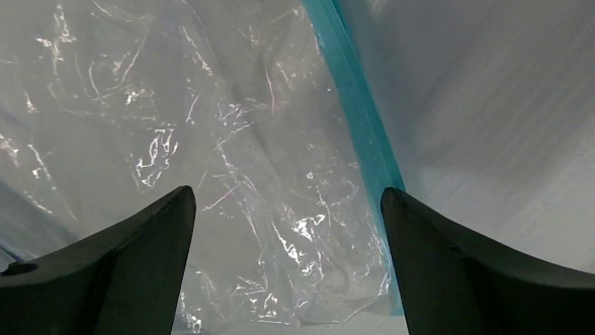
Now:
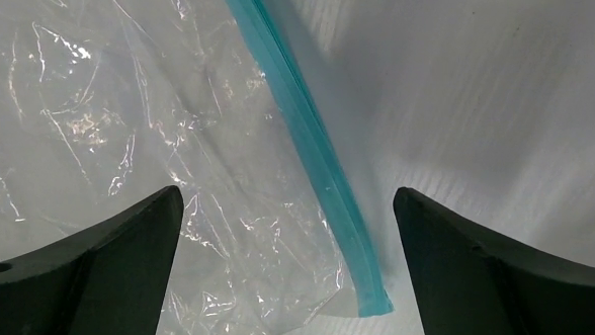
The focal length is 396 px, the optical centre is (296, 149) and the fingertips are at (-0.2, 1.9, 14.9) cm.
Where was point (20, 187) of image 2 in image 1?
[63, 173]
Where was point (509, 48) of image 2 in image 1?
out of view
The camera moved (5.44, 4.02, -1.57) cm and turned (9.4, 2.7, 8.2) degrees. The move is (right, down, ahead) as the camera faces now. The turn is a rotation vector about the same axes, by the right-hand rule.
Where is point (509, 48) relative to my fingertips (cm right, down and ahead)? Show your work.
Match in image 1: out of view, so can't triangulate
Estimated depth ~ 14.0 cm
Right of the camera = (x - centre x) * depth / focal length = (509 - 296) * 14.0 / 396 = 7.5 cm
Down from the camera = (y - centre y) * depth / focal length = (48 - 149) * 14.0 / 396 = -3.6 cm
From the fingertips = (right, down, depth) - fingertips = (7.5, -3.6, 14.0) - (-0.2, 1.9, 14.9) = (7.7, -5.5, -0.9) cm
Is that point where the fingertips would close? no
